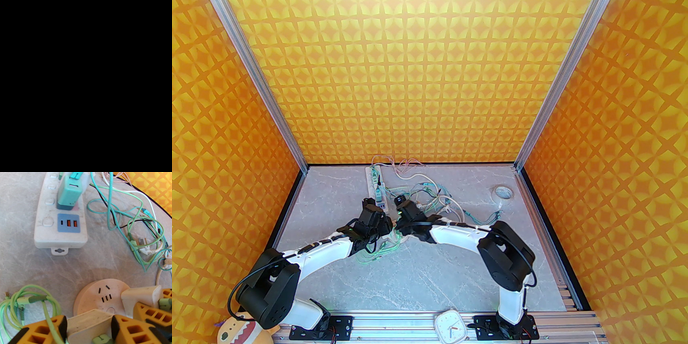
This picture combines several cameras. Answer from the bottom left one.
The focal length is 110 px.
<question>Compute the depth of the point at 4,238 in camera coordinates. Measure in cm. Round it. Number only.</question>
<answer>14</answer>
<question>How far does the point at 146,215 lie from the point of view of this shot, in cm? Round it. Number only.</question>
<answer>30</answer>
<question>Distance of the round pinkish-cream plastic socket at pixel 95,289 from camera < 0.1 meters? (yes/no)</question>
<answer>no</answer>
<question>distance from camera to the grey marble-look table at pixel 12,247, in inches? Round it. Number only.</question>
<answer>6</answer>
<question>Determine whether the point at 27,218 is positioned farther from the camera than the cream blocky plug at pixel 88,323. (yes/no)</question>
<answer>yes</answer>
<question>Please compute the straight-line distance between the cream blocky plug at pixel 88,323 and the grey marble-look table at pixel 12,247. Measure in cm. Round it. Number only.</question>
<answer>15</answer>
